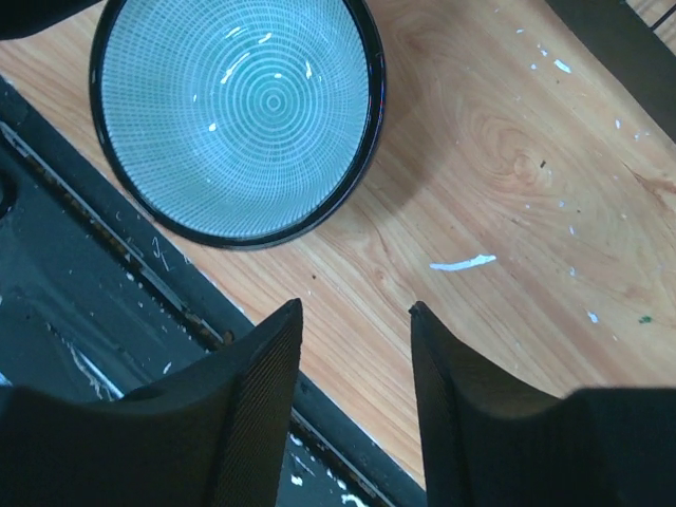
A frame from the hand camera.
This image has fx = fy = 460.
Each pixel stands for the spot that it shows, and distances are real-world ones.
- How far is pixel (536, 198) located from pixel (211, 58)? Roughly is fine.
- 7 inches.
- What's the distance from my viewpoint to pixel (211, 58)? Roughly is fine.
- 8 inches.
- i need the depth for pixel (121, 156)
Roughly is fine.
- 7 inches.
- Give the 3D distance separating pixel (121, 156) and pixel (631, 271). Roughly is fine.
- 9 inches.
- Depth of pixel (248, 404) from the viewer? Roughly is fine.
- 3 inches.
- Report the depth value at pixel (601, 245). Roughly is fine.
- 9 inches.
